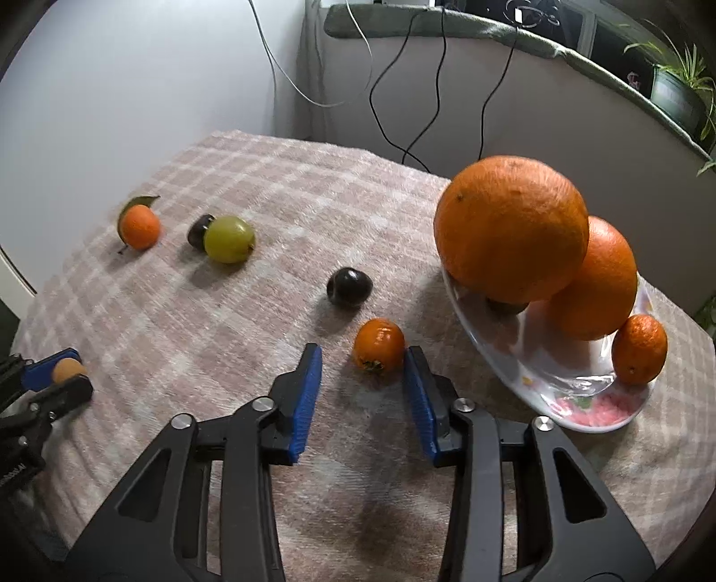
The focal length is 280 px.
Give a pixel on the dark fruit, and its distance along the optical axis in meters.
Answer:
[348,287], 0.139 meters

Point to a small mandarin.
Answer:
(638, 349)

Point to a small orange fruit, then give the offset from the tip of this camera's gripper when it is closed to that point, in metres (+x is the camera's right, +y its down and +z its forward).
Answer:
(379, 346), offset (0.007, -0.010, -0.015)

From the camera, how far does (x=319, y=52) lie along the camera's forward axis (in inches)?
16.11

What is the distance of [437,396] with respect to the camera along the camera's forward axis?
0.082 metres

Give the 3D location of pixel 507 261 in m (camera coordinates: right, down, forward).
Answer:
(0.052, -0.007, 0.087)

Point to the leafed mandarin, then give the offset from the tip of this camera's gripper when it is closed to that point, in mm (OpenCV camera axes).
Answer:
(140, 226), offset (-172, -80, 32)

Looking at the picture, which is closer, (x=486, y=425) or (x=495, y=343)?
(x=486, y=425)

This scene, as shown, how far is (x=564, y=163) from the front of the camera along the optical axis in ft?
1.185

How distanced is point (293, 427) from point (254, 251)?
0.135m

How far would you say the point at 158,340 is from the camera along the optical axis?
0.430ft

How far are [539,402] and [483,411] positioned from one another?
3.9 cm

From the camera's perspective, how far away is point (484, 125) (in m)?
0.391

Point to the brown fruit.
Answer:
(68, 370)

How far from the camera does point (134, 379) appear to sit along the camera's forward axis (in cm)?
11.3

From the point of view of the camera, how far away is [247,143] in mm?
282

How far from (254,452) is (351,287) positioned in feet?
0.312

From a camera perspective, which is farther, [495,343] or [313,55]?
[313,55]

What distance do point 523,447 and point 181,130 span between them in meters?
0.466

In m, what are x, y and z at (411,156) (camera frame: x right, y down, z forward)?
(0.101, -0.246, 0.494)

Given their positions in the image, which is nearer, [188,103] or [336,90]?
[188,103]

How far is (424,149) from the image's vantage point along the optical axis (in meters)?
0.475

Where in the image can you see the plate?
(537,372)
